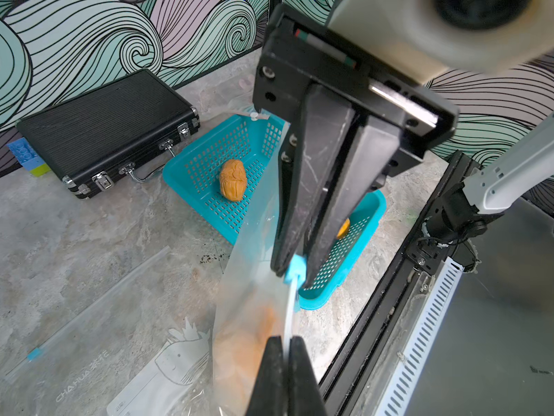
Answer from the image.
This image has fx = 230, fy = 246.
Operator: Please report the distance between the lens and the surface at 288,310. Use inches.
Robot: ~4.2 inches
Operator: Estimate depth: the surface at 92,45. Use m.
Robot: ~0.512 meters
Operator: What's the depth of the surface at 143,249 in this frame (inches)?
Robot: ~18.0 inches
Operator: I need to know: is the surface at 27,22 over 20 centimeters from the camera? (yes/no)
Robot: Yes
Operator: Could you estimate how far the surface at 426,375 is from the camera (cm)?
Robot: ~40.3 centimeters
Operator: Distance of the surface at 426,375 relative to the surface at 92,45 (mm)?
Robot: ~901 millimeters
